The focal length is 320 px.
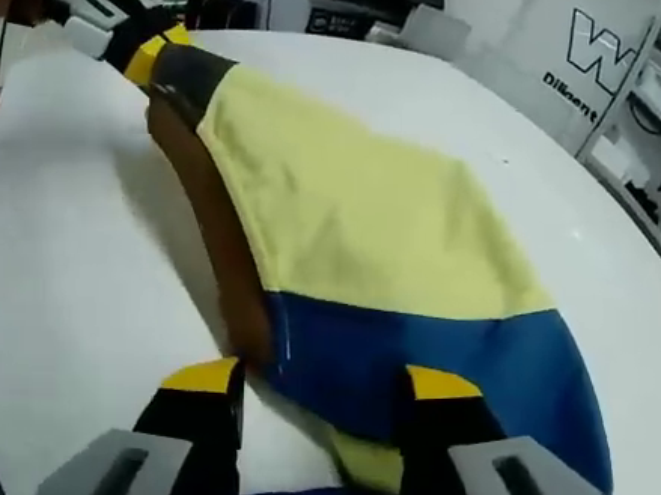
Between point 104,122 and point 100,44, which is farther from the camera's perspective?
point 104,122

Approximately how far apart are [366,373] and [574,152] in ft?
8.714

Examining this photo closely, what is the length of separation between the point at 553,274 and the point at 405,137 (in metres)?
0.218

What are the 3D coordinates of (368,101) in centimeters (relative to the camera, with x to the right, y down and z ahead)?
(5.0, -18.7, 37.7)

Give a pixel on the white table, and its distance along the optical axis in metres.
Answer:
[71,297], 0.115 metres

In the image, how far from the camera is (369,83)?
43.3cm

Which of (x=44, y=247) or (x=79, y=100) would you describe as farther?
(x=79, y=100)

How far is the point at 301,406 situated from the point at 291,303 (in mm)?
47

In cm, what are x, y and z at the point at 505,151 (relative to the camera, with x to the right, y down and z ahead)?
(28.7, -15.1, 44.6)

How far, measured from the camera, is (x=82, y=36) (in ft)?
0.340

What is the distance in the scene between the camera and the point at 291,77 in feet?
1.179

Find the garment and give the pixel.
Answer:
(372, 236)

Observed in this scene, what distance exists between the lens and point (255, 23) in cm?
191.1

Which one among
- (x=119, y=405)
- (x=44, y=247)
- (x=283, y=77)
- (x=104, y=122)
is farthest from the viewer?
(x=283, y=77)

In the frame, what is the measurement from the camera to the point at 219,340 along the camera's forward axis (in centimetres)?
13.3

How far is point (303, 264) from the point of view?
137mm

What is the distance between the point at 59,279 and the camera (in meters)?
0.117

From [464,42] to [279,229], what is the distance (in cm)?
231.0

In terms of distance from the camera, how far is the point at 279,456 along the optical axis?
10.9 cm
